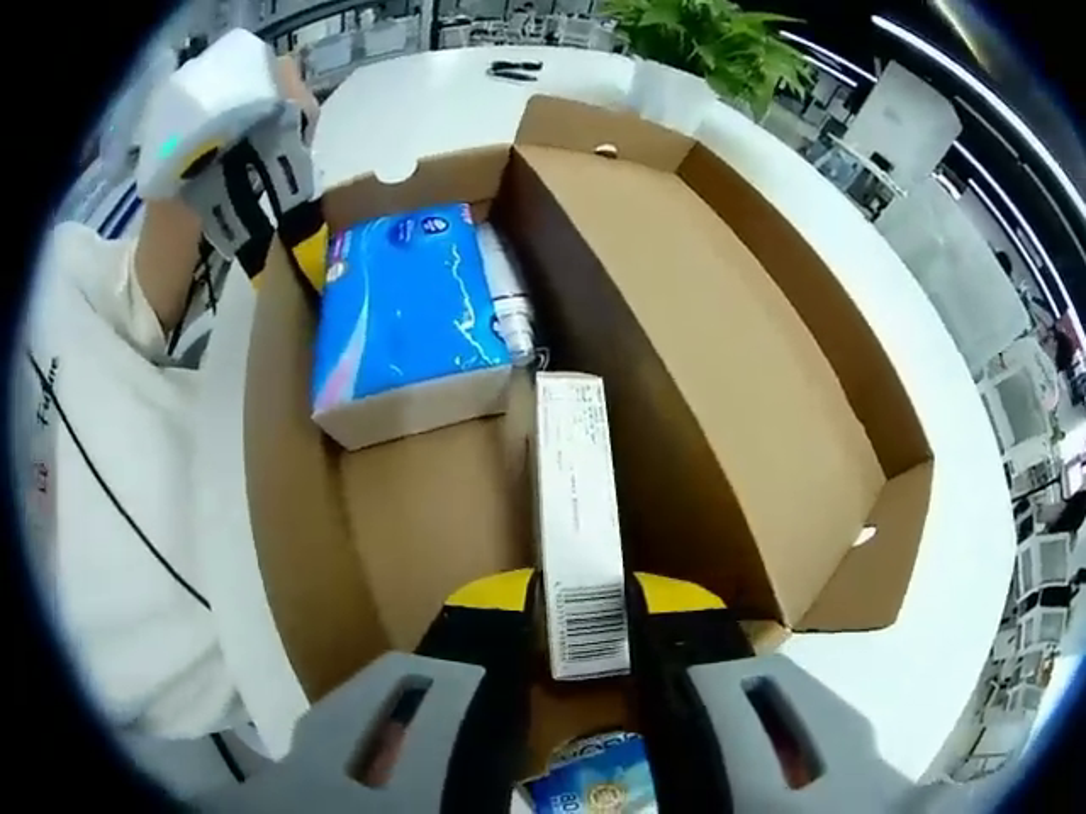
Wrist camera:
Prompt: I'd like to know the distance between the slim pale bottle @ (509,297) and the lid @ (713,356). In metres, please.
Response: 0.122

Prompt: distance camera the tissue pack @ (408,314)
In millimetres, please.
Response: 153

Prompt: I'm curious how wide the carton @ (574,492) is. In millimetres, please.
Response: 30

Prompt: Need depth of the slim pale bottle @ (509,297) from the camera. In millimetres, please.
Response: 199

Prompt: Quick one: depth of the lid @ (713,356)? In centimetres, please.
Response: 13.5

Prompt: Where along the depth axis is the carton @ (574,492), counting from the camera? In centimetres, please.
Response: 12.6

